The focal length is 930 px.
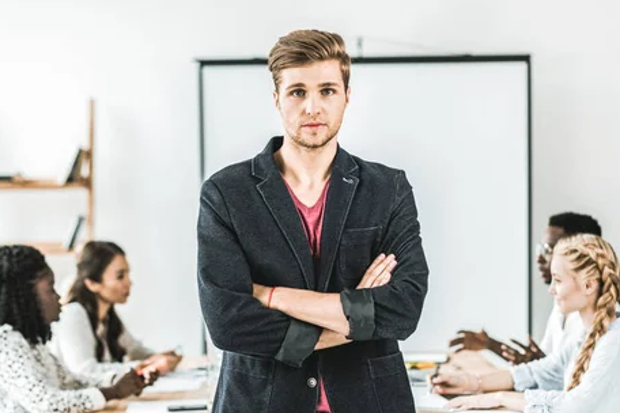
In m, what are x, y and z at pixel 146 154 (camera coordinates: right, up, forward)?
(-0.83, 0.27, 4.74)

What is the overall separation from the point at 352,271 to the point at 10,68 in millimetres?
3485

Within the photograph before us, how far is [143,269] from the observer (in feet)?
15.6

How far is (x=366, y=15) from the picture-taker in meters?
4.72

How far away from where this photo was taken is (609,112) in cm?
473

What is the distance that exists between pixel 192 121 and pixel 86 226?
748 mm

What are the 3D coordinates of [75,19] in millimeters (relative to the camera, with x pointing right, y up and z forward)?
(-1186, 945, 4712)

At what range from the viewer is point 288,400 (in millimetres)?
1637

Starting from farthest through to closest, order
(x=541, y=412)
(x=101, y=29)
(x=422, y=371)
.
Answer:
(x=101, y=29)
(x=422, y=371)
(x=541, y=412)

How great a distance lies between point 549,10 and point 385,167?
10.7 feet

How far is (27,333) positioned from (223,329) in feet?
4.04

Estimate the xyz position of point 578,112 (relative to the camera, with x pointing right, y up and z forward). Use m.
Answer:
(1.36, 0.48, 4.73)

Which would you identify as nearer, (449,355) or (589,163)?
(449,355)

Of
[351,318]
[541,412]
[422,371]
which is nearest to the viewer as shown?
[351,318]

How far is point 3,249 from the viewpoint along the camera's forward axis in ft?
9.03

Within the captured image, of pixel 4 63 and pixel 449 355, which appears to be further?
pixel 4 63

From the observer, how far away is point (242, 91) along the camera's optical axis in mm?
4488

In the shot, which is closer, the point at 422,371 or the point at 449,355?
the point at 422,371

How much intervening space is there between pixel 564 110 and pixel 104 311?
99.8 inches

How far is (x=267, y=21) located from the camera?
471 cm

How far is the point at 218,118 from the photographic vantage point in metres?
4.50

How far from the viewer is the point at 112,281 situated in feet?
11.6

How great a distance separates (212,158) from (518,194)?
1490mm
